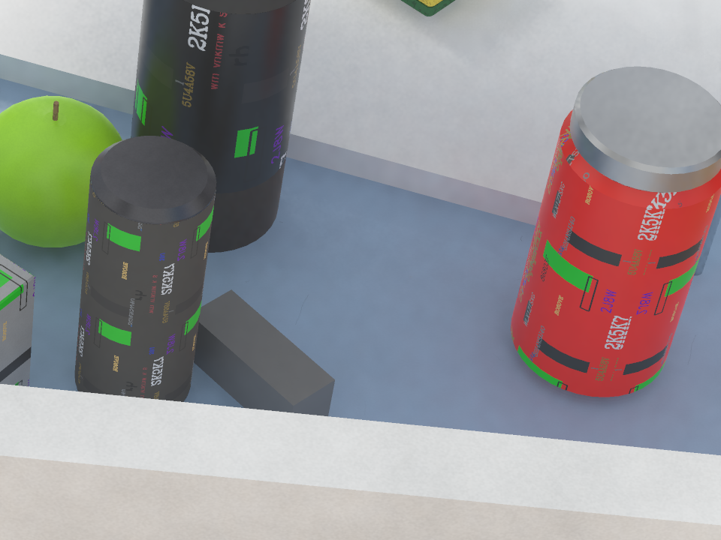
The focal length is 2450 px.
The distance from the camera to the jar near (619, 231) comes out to 107.2 cm.
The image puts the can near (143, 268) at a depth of 103.0 cm.
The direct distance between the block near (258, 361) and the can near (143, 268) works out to 9.6 cm.
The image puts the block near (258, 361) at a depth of 110.4 cm.
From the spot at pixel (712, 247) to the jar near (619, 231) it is 17.9 cm.
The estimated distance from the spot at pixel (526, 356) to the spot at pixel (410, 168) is 13.0 cm.
